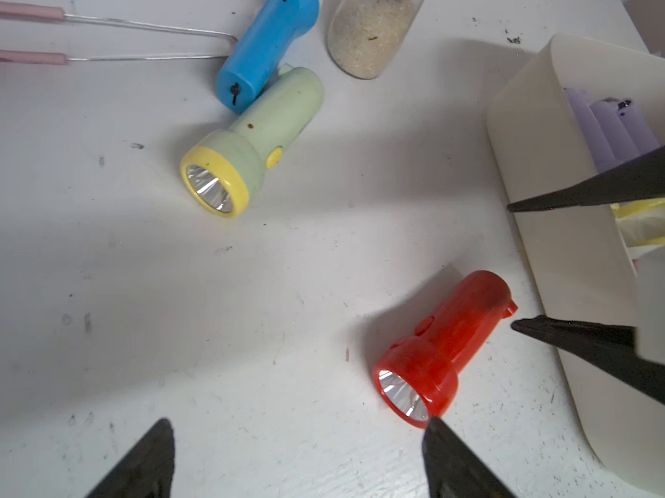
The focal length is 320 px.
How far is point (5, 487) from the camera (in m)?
0.150
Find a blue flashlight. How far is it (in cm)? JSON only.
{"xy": [287, 16], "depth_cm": 24.0}
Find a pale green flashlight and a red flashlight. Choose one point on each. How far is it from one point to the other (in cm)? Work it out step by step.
Pale green flashlight: pixel (223, 168), depth ≈ 18.1 cm
Red flashlight: pixel (415, 375), depth ≈ 18.7 cm
Offset across the image ≈ 15.6 cm
Depth offset = 18.7 - 18.1 = 0.6 cm
Straight-line distance = sqrt(offset across the image^2 + depth offset^2) = sqrt(15.6^2 + 0.6^2) = 15.6 cm
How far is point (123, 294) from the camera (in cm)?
18.8
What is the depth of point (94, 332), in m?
0.178
